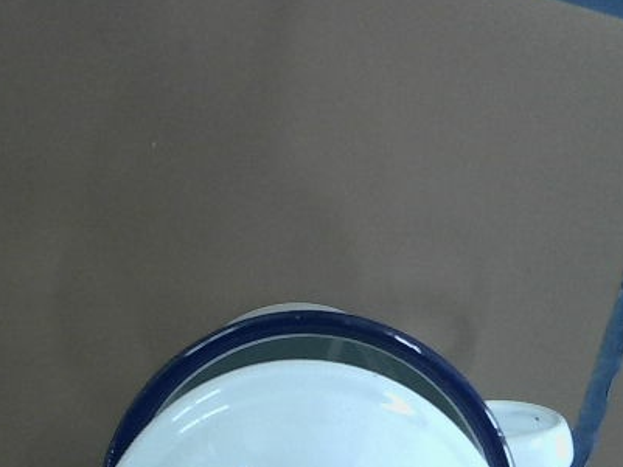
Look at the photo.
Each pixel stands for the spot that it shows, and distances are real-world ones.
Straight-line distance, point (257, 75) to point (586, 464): 20.0 centimeters.
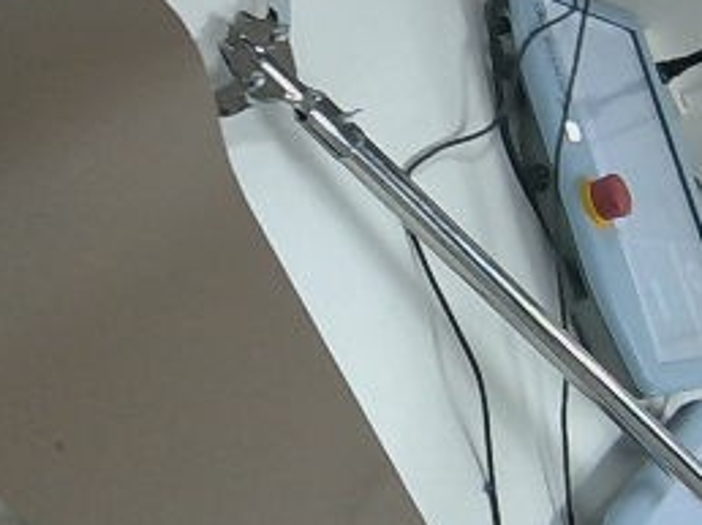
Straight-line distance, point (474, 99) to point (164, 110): 43.6 centimeters.
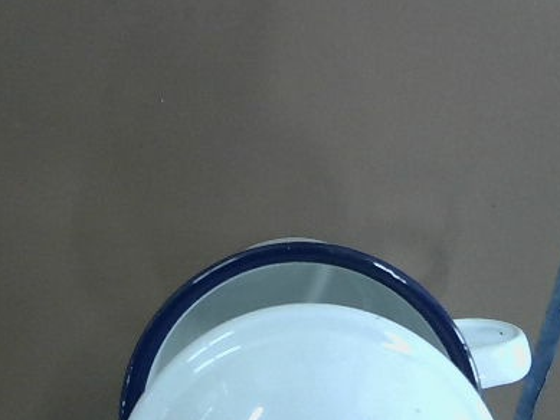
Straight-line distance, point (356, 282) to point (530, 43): 15.8 centimeters.
